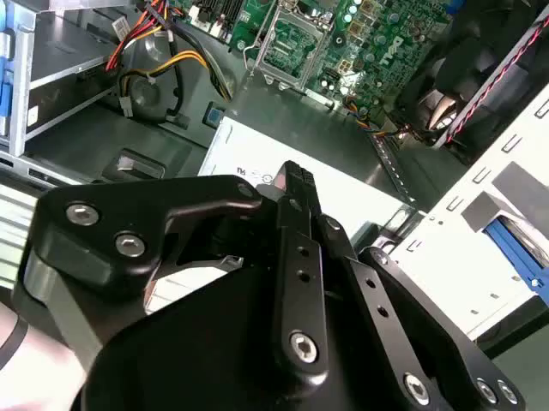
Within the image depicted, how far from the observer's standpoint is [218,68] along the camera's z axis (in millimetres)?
311

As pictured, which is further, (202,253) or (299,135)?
(299,135)

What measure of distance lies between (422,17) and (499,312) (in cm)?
44.6

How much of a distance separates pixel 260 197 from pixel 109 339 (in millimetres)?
66

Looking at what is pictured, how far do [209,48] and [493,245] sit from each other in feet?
1.38

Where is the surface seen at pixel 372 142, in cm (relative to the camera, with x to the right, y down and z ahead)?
(8.9, -5.5, 30.5)

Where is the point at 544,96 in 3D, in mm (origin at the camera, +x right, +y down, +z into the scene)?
(136, -54, 169)

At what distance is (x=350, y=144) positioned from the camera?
272 millimetres

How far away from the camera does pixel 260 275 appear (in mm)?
90

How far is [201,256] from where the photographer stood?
4.25 inches

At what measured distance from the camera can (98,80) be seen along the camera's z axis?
0.28 meters

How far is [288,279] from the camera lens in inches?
3.10

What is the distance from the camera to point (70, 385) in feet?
1.31

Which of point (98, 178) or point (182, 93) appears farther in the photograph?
point (182, 93)

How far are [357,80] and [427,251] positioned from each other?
25.5 centimetres

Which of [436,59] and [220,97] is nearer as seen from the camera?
[436,59]

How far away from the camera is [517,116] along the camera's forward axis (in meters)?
0.17
